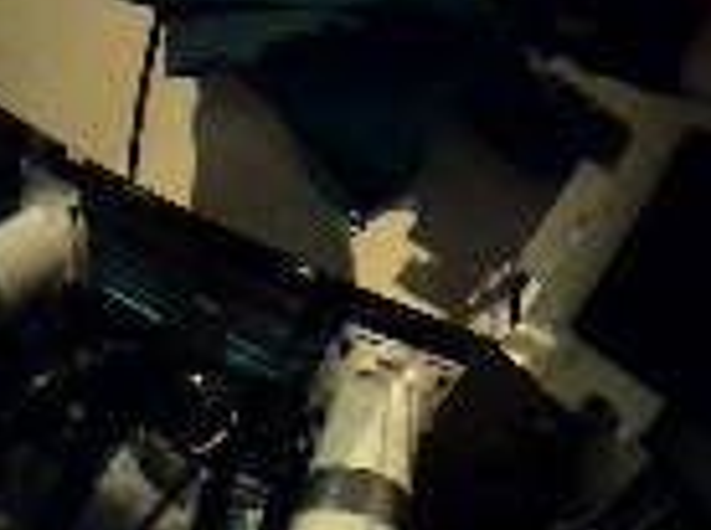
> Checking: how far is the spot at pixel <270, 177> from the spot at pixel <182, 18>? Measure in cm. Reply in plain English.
The distance from the spot at pixel <270, 177> to the spot at pixel <182, 18> is 12.9 cm.
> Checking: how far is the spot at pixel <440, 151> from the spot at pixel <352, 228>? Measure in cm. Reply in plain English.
The distance from the spot at pixel <440, 151> to the spot at pixel <352, 228> is 8.9 cm.
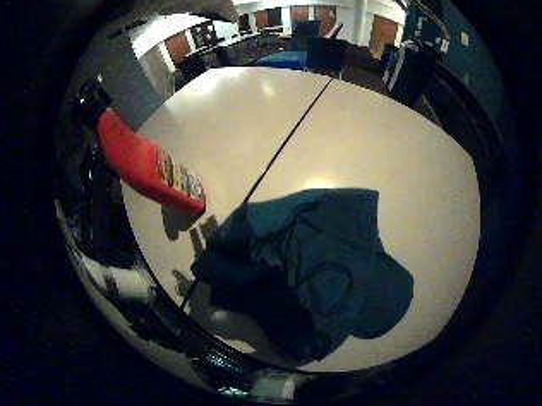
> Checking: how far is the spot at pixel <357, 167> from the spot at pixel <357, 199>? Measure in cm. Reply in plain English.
The distance from the spot at pixel <357, 167> to the spot at pixel <357, 199> is 12.2 cm.
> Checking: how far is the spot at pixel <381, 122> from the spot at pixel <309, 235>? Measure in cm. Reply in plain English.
The distance from the spot at pixel <381, 122> to the spot at pixel <309, 235> is 36.9 cm.
